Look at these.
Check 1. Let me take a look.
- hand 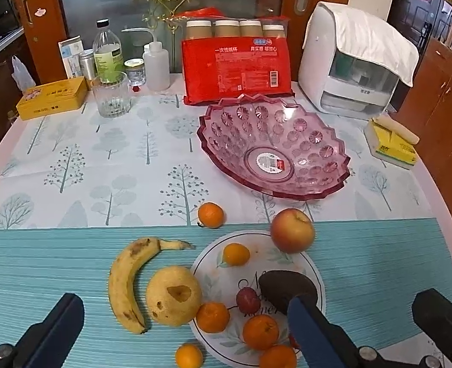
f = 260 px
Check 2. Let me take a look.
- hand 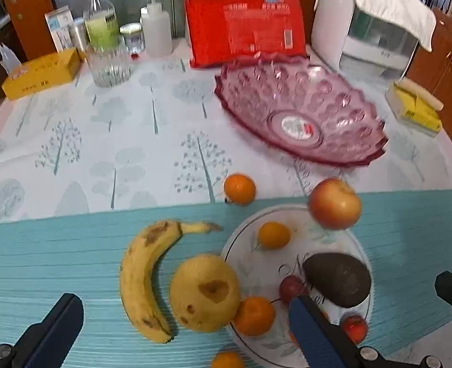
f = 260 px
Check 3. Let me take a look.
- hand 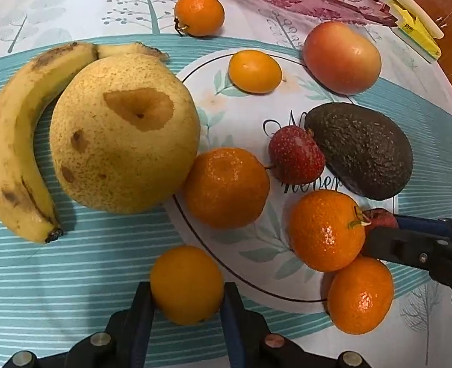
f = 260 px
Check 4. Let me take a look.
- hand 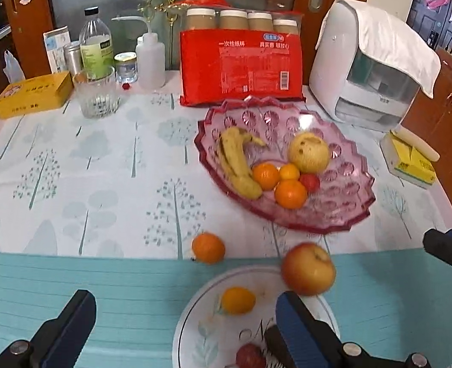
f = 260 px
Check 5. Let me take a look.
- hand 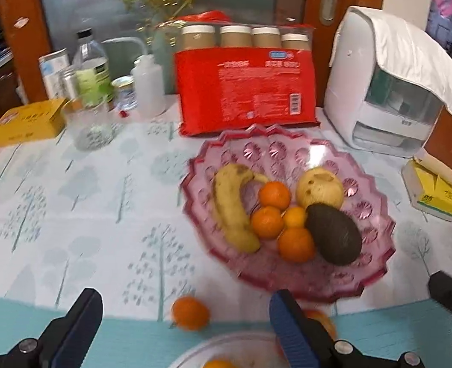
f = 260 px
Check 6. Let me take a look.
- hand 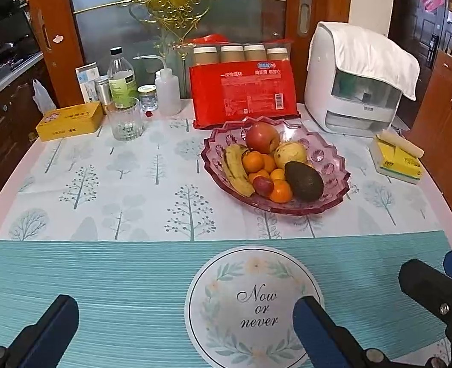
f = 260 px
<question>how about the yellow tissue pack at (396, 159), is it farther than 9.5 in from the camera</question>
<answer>Yes</answer>
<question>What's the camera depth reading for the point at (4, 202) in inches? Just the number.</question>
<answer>18</answer>
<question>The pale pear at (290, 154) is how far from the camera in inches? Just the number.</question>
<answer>19</answer>
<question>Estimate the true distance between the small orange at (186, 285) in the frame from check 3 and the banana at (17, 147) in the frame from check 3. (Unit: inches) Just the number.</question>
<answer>4</answer>
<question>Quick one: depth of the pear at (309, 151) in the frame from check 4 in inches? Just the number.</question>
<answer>15</answer>
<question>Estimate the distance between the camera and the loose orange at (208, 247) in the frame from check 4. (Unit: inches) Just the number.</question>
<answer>11</answer>
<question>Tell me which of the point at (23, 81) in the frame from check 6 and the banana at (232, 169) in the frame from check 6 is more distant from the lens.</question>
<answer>point at (23, 81) in the frame from check 6</answer>
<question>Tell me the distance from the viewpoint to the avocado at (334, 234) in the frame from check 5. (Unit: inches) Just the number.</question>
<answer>11</answer>
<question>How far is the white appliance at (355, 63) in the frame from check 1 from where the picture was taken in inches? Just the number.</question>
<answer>22</answer>
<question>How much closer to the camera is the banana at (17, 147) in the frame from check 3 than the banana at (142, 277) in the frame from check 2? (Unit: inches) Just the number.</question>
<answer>5</answer>
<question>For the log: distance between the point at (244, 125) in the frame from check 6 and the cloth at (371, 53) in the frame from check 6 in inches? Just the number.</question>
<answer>15</answer>
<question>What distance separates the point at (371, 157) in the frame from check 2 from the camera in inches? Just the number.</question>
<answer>13</answer>
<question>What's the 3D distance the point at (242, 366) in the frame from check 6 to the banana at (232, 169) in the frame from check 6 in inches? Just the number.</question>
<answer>12</answer>
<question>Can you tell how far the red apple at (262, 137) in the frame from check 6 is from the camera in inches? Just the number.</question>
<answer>20</answer>
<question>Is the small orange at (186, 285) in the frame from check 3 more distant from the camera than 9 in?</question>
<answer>No</answer>
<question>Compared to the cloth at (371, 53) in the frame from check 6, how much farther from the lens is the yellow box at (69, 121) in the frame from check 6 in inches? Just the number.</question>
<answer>3</answer>
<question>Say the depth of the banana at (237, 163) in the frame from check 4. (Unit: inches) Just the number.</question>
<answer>14</answer>
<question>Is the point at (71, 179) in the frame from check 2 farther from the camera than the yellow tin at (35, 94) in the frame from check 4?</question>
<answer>No</answer>
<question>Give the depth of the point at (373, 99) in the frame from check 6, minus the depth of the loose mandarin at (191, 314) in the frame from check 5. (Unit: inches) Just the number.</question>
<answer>15</answer>
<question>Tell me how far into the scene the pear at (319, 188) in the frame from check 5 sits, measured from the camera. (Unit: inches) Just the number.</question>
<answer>13</answer>
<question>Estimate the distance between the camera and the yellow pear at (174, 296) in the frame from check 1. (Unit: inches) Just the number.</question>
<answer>11</answer>
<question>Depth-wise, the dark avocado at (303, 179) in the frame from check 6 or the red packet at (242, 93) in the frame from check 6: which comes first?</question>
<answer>dark avocado</answer>
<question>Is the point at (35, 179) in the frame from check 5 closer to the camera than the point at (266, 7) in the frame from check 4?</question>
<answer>Yes</answer>
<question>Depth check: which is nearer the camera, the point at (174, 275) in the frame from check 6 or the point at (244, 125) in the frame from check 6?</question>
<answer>point at (174, 275) in the frame from check 6</answer>
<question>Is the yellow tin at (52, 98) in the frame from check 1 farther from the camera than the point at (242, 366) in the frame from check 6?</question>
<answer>Yes</answer>
